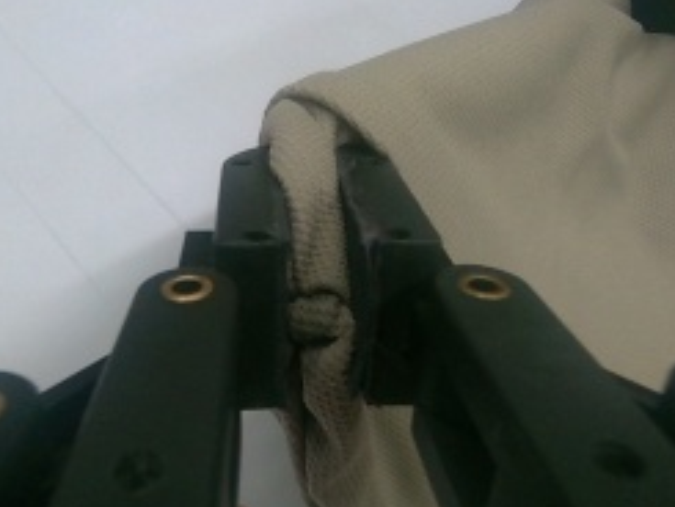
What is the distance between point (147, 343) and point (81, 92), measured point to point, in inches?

Best guess: 6.6 in.

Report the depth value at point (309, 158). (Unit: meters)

0.101 m.

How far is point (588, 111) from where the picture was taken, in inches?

6.1 in from the camera.

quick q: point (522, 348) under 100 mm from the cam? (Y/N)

Y

